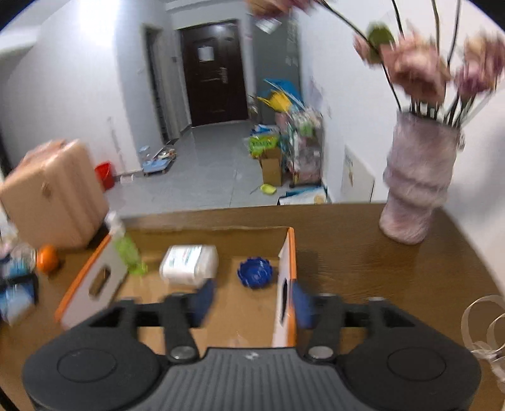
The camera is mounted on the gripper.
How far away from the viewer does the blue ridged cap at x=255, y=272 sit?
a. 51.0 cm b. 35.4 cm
b
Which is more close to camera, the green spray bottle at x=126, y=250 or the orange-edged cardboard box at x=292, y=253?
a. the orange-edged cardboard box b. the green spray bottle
a
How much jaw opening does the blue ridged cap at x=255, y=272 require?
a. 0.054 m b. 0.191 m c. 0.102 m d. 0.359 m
a
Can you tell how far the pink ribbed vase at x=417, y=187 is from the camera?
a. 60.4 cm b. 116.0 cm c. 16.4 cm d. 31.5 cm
d
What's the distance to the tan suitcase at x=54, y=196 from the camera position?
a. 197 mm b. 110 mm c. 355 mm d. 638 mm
c
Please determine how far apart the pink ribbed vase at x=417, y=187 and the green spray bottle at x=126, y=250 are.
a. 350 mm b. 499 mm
b
